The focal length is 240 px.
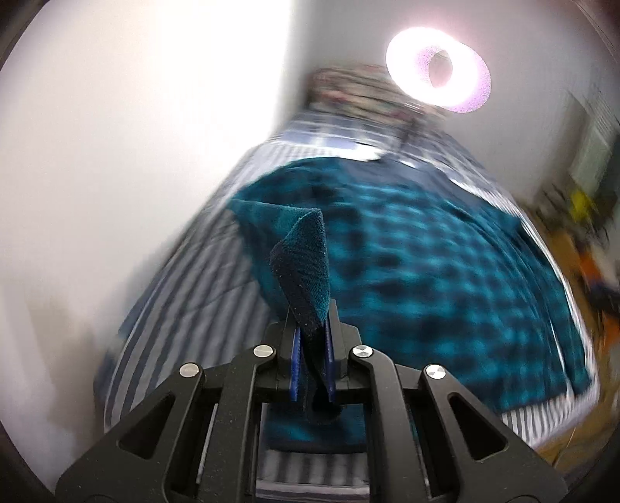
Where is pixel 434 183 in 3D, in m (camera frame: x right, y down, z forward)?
(0.341, -0.171, 0.578)

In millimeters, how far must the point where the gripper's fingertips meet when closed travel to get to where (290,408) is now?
133

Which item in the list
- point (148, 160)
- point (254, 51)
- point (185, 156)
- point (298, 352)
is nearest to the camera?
point (298, 352)

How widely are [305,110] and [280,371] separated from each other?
130.2 cm

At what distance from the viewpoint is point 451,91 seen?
1.885 feet

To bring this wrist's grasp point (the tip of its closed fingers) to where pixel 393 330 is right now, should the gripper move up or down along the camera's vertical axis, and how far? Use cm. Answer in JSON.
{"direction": "down", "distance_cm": 6.5}

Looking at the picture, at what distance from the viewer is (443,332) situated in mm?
259

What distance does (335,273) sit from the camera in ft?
1.03

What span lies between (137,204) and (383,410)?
327 mm

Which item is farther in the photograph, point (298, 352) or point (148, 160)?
point (148, 160)

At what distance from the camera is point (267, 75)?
561mm

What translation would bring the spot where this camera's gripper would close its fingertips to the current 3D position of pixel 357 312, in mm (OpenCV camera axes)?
(56, 44, 142)

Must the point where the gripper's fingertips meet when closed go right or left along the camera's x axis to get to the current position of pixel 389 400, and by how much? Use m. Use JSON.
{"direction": "right", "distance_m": 0.022}

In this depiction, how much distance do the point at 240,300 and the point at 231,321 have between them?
0.106 feet

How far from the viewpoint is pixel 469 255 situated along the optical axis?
0.38 meters

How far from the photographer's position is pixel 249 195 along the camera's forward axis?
412 millimetres

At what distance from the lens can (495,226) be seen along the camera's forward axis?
0.47 meters

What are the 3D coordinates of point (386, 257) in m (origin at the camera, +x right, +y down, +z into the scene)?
(0.113, 0.016, 0.342)

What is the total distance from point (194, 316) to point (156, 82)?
1.027ft

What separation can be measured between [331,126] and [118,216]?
3.043 ft

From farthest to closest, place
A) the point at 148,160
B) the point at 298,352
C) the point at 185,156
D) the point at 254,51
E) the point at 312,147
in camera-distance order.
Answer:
the point at 312,147 → the point at 254,51 → the point at 185,156 → the point at 148,160 → the point at 298,352

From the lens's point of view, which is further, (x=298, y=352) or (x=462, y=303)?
(x=462, y=303)

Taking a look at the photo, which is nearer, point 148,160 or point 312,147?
point 148,160

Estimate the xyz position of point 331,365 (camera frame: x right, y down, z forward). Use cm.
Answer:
(0.7, 3.9, 7.2)

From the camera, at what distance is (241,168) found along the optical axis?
540 millimetres

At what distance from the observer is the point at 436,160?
84.6cm

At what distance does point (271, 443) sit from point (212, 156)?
1.529 ft
